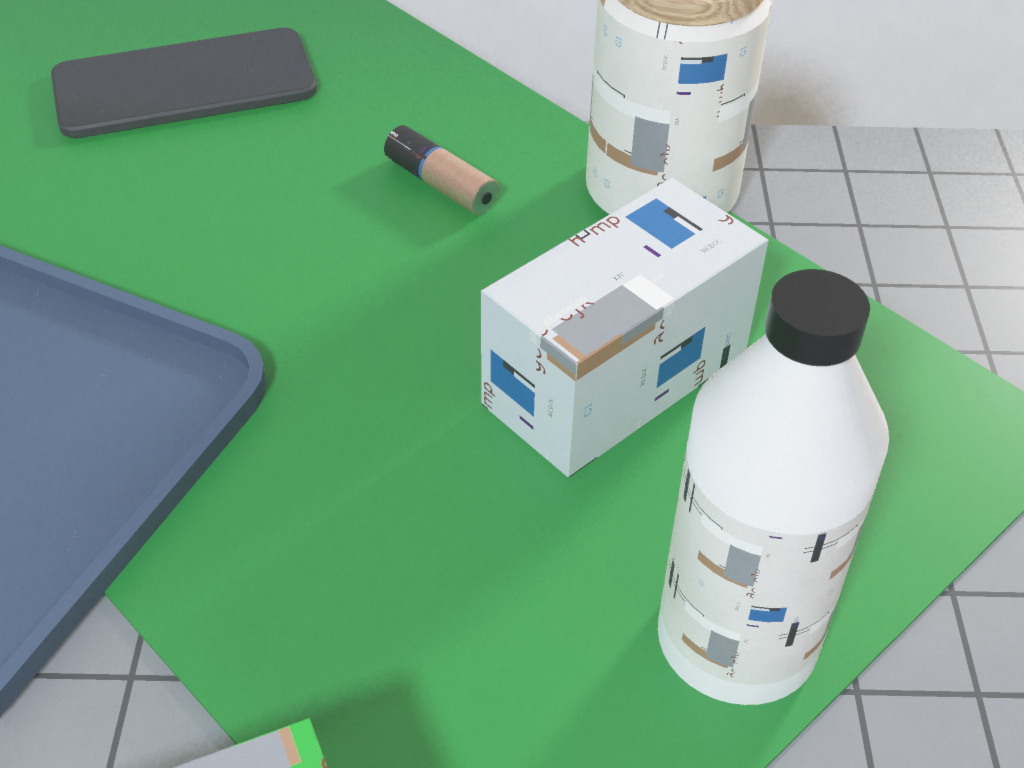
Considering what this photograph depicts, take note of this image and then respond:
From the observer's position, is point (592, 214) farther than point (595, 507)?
Yes

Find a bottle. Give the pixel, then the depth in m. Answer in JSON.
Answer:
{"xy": [773, 497], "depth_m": 0.427}

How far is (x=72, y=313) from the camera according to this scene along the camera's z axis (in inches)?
25.96

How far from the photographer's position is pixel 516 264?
693 mm

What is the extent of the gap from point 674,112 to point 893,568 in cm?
24.2

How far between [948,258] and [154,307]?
0.411 meters

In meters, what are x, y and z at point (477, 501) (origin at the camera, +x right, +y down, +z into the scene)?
(-0.015, 0.052, 0.585)

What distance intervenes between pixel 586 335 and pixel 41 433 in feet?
0.834

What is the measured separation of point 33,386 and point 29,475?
0.181 feet

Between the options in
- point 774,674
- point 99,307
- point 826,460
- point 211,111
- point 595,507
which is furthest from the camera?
point 211,111

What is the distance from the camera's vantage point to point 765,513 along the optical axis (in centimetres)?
43.3

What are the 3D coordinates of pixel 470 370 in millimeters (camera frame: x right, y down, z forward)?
(-20, -7, 640)

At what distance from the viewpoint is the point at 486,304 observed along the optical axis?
57.4 cm

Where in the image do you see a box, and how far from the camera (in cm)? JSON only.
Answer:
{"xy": [618, 323], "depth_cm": 55.8}

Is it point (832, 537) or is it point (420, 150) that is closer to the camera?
point (832, 537)

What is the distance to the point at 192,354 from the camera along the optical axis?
641 millimetres

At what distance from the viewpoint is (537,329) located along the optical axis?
555 millimetres

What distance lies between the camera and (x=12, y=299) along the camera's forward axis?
666mm

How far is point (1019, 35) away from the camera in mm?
1132
